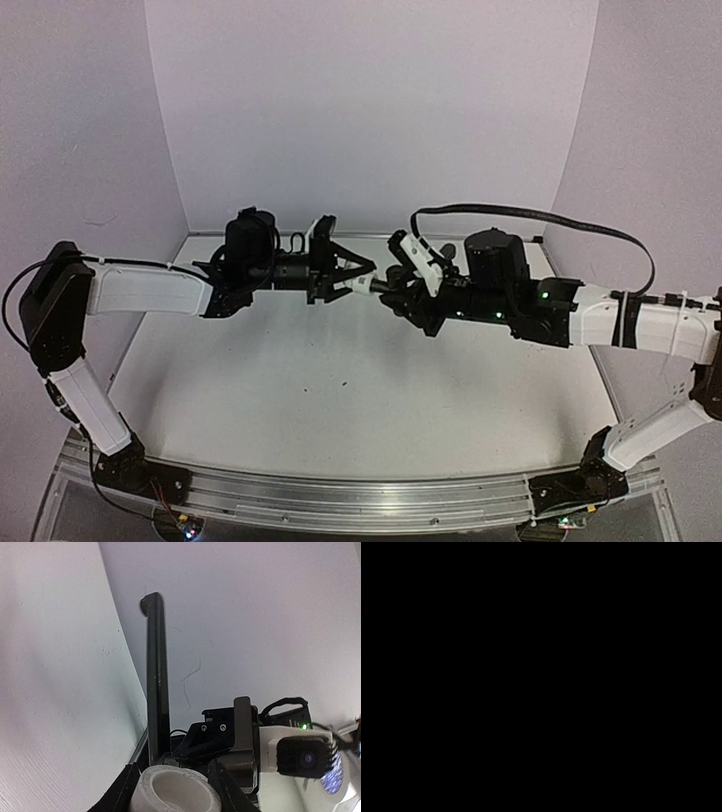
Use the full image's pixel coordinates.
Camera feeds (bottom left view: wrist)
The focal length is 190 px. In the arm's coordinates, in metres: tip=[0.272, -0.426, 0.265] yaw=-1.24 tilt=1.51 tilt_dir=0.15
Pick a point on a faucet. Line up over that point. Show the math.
Faucet: pixel (156, 683)
Where the gripper would land: (176, 770)
Offset right in the image ~ 0.005 m (measured parallel to the ground, though from here the point appears left of the landing spot)
Offset up in the image ~ 0.087 m
Image right, in the arm's axes = (cos(yaw), sin(yaw)) = (cos(-1.24), sin(-1.24)) = (0.325, -0.946)
Image up, in the arm's axes = (-sin(yaw), cos(yaw)) = (0.946, 0.325)
Move = offset right * image right + offset up * image up = 0.005 * (0.325, -0.946) + 0.087 * (0.946, 0.325) = (0.084, 0.024) m
New position = tip + move = (0.272, -0.426) + (0.084, 0.024) = (0.356, -0.402) m
Length of the move = sqrt(0.084**2 + 0.024**2) = 0.087 m
Lined up already (within 0.02 m)? 0.087 >= 0.02, so no
